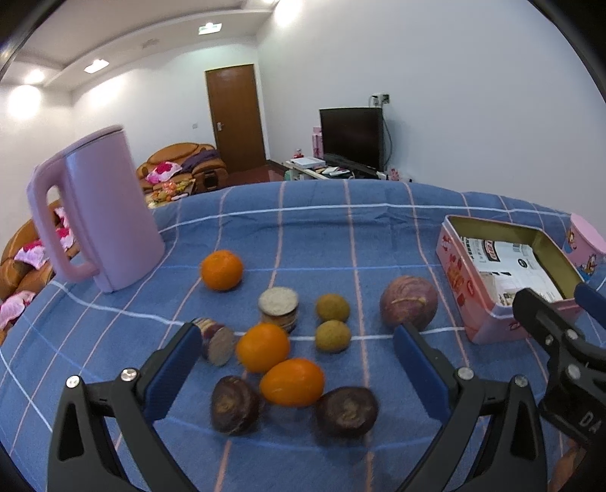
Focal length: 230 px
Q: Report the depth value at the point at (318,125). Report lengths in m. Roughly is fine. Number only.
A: 2.2
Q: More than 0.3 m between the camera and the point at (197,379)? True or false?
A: false
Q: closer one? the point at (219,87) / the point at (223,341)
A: point at (223,341)
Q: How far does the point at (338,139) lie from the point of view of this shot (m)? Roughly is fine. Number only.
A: 1.7
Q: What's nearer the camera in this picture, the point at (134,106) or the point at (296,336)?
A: point at (296,336)
